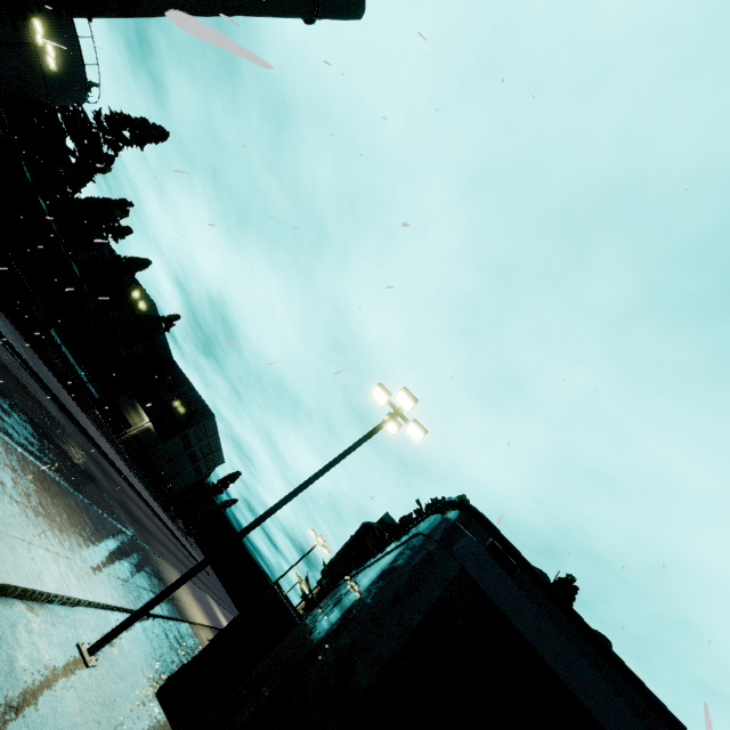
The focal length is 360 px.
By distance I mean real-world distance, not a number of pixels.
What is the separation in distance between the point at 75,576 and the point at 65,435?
15.8 metres

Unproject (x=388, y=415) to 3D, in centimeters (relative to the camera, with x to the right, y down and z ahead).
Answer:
(86, 187, 1347)

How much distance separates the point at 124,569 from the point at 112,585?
322 cm

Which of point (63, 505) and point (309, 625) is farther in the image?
point (63, 505)

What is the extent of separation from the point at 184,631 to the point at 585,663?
24.5 metres

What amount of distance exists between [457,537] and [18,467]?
13292mm

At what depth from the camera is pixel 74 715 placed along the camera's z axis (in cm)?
615

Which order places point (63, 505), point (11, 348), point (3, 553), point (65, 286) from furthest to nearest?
point (65, 286)
point (11, 348)
point (63, 505)
point (3, 553)

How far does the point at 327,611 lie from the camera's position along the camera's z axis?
5.89 ft

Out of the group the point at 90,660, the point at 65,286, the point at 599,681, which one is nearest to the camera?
the point at 599,681

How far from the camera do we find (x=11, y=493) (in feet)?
28.1

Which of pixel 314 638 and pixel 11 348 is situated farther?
pixel 11 348

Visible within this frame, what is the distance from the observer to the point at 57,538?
31.4 feet

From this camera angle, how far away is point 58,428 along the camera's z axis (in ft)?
67.4

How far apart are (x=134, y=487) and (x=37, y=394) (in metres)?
22.9

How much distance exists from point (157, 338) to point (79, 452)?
52.6 m

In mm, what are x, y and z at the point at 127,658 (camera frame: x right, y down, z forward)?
(-6353, 7846, 9750)

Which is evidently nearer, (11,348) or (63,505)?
(63,505)

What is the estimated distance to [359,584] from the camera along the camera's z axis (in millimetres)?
1637

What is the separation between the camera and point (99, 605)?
9.84 meters

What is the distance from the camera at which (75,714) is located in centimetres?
620

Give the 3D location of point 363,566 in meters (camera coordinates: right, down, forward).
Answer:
(-0.01, 1.25, 2.27)

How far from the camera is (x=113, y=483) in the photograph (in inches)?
1115
